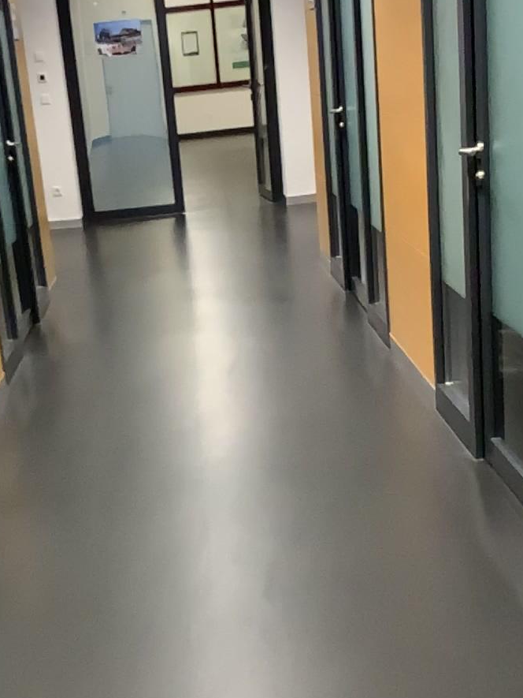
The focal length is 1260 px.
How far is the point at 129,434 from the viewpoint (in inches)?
191

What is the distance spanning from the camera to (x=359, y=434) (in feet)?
15.1

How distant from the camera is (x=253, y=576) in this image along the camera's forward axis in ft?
11.3

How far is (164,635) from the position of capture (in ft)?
10.3

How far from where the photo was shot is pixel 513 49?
3689mm

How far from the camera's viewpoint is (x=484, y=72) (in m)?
3.92

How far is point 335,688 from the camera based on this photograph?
2.79 meters

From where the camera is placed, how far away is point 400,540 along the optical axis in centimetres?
360
